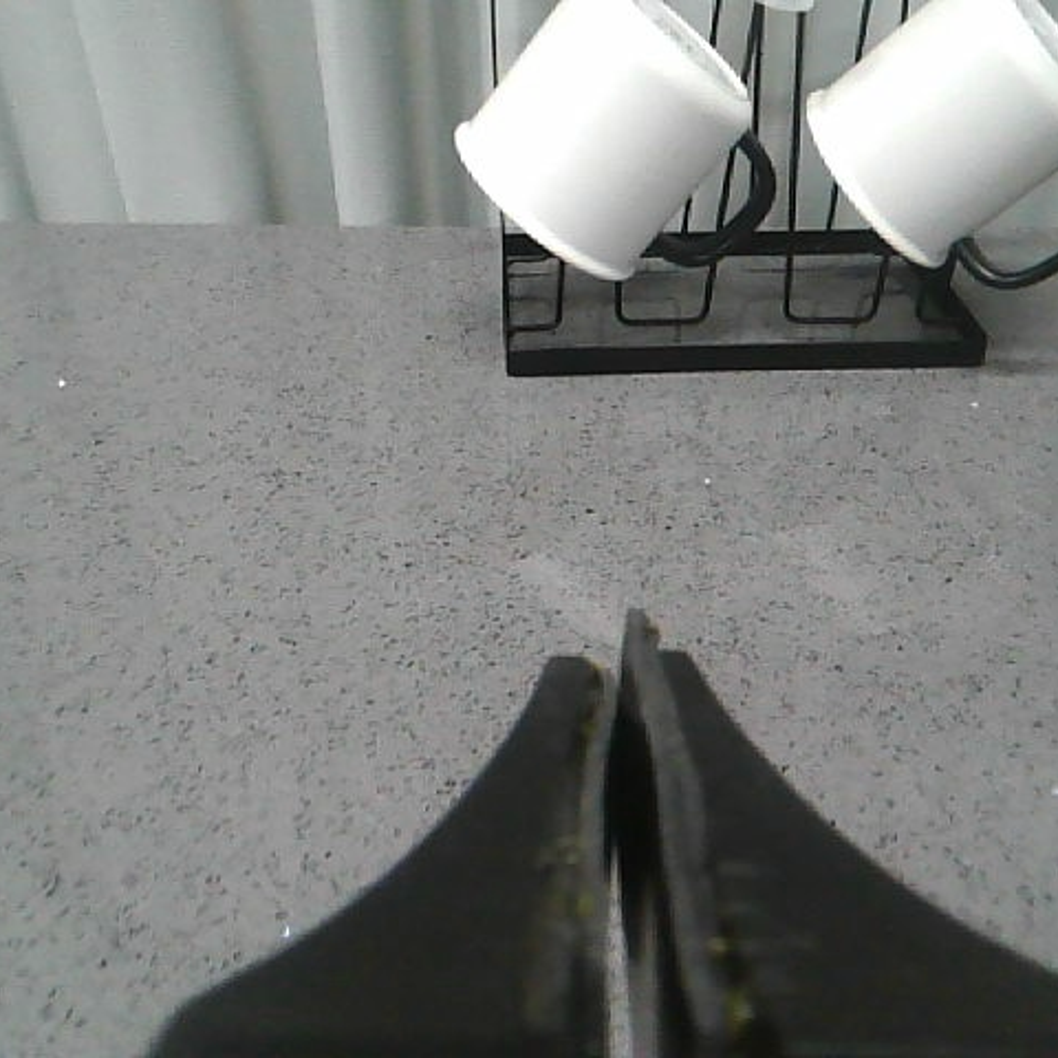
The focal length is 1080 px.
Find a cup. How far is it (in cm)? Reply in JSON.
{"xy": [618, 109], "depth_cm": 40.5}
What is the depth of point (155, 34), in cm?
56.9
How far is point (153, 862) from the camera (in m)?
0.29
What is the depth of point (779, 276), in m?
0.58
